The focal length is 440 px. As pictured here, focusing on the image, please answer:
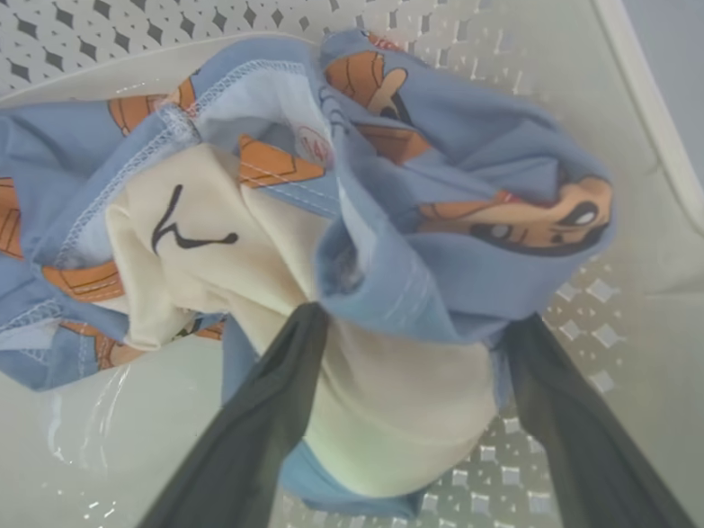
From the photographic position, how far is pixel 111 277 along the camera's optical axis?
0.497ft

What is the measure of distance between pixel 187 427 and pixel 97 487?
38 mm

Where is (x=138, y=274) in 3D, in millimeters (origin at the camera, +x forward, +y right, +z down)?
(139, -61, 3)

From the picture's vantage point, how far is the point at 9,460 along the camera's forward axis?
0.620 feet

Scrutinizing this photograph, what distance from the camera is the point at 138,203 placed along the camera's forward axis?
13.2 cm

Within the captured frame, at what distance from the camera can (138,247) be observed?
13.8 cm

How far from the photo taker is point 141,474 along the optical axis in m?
0.191

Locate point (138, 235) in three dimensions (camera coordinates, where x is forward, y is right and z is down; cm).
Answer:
(13.4, -5.9, -0.8)

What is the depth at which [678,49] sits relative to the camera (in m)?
0.203

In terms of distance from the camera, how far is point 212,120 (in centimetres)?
13.3

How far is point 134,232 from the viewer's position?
135 millimetres

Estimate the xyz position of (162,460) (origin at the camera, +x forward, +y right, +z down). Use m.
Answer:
(0.193, -0.075, 0.079)

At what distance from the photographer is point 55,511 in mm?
188

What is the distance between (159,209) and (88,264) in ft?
0.137
